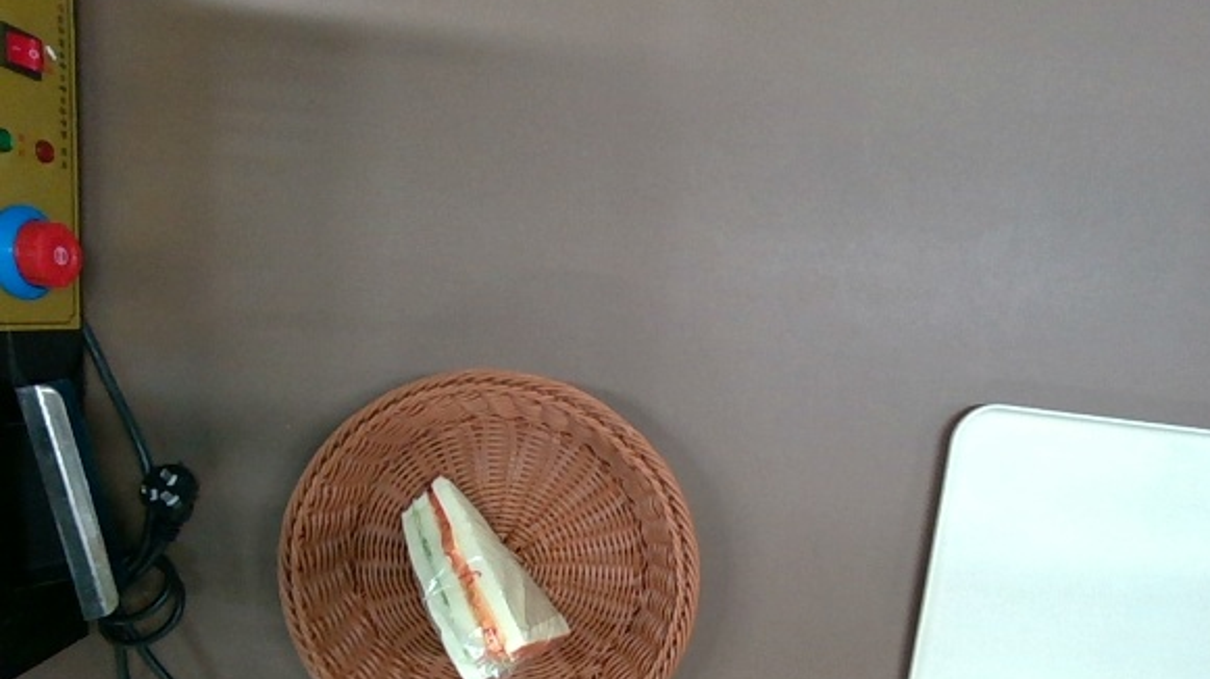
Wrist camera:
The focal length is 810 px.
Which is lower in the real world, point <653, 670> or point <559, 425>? point <559, 425>
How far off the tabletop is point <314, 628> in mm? 46
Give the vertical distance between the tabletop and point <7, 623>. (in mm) 84
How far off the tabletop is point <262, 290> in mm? 0
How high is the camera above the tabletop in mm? 608
